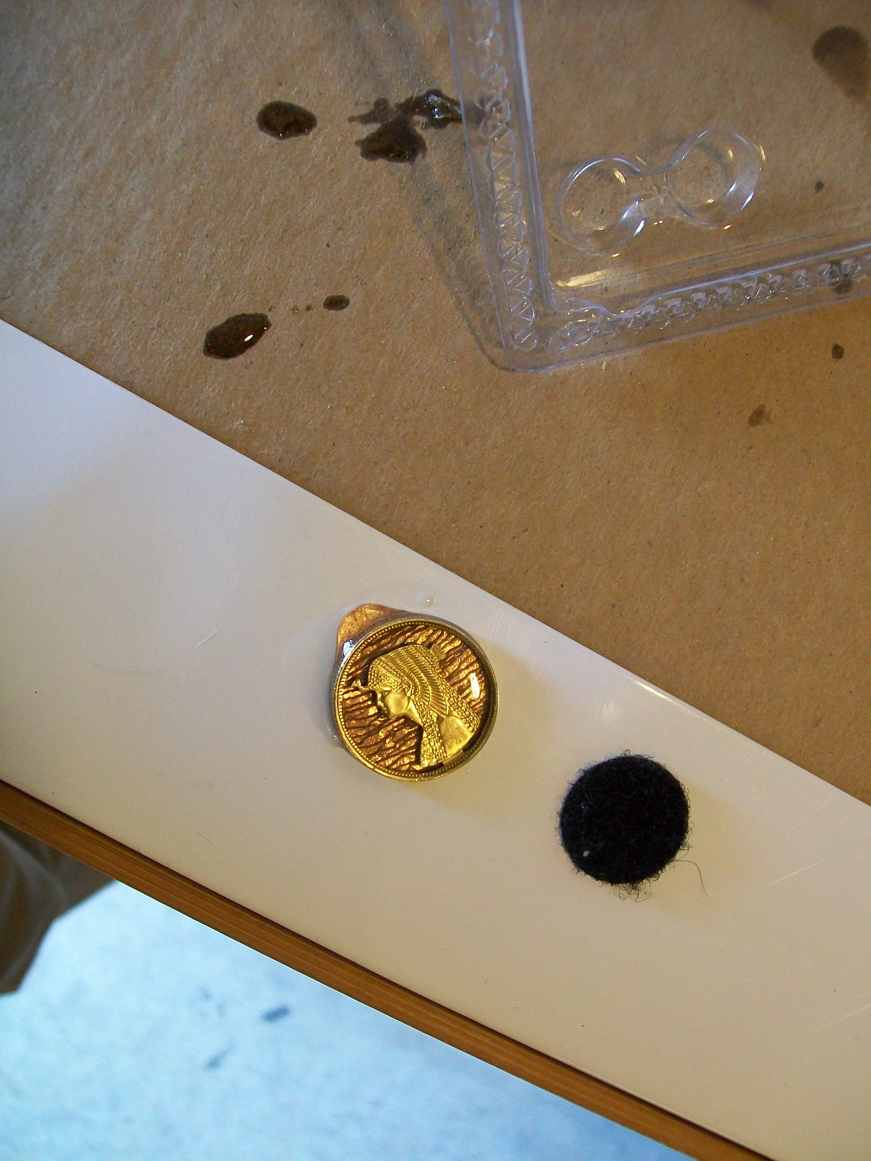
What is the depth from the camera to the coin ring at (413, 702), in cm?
18.2
